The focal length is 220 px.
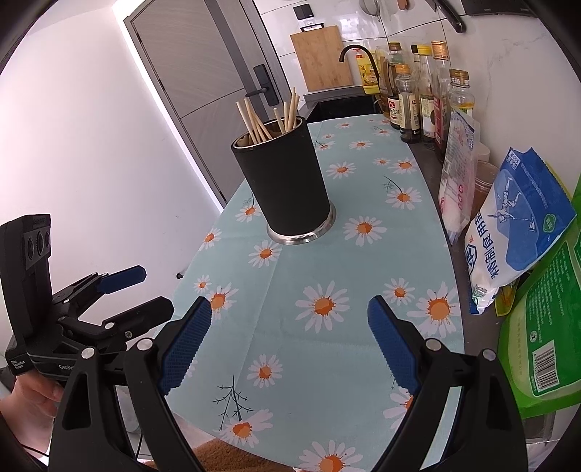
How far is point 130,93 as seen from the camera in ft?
3.253

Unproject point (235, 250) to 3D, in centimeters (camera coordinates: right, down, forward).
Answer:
(-9.1, 1.6, 37.6)

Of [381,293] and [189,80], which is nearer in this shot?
[381,293]

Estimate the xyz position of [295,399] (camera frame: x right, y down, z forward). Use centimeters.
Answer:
(0.7, 16.2, 18.5)

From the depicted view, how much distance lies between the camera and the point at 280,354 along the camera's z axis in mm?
227

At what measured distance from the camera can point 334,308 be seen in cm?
24.7

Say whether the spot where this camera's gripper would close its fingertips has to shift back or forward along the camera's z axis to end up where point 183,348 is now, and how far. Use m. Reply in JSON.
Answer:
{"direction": "back", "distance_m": 0.050}

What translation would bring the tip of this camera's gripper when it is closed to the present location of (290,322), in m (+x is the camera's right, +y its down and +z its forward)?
(0.001, 0.060, 0.123)

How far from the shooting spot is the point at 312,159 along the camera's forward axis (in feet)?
0.918

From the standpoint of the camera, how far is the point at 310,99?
1.058 m

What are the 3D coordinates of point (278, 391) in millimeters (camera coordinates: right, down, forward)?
(-10, 159, 197)

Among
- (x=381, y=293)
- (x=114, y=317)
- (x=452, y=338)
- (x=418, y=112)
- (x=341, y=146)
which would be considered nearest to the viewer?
(x=114, y=317)

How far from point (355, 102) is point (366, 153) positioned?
0.720 metres

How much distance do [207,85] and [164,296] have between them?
150.7 cm

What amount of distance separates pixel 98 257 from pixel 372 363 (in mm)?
1441

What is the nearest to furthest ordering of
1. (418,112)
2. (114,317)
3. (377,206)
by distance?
(114,317) → (377,206) → (418,112)

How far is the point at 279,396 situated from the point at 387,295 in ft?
0.539

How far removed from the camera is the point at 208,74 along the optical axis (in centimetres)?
106.7

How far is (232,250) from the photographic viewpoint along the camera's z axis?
14.87 inches

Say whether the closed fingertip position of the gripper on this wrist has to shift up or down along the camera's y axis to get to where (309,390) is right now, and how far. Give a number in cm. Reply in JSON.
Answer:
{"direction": "down", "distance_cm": 11.5}

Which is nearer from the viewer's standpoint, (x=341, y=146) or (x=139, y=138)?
(x=341, y=146)

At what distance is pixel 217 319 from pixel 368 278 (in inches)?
8.24

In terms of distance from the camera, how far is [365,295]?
9.62 inches

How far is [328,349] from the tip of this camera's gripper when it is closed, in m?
0.124

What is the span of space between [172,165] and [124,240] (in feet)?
2.234

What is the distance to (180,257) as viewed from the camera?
159.5 centimetres

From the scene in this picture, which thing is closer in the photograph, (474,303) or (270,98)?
(474,303)
